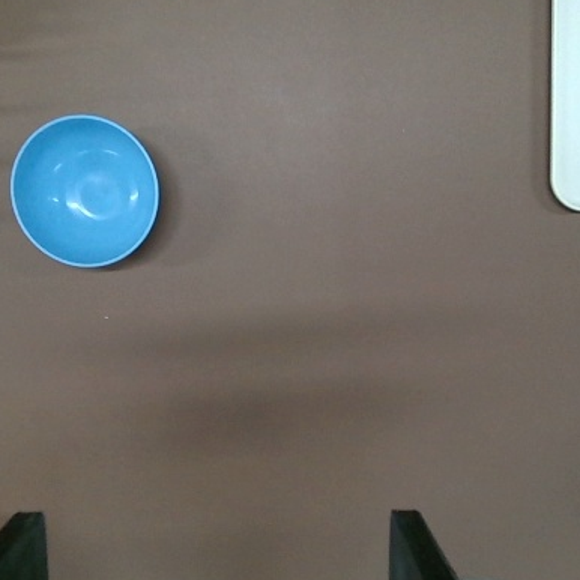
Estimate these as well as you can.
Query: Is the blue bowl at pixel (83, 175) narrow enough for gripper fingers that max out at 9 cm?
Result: no
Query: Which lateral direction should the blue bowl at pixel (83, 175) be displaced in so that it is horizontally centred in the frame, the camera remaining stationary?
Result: right
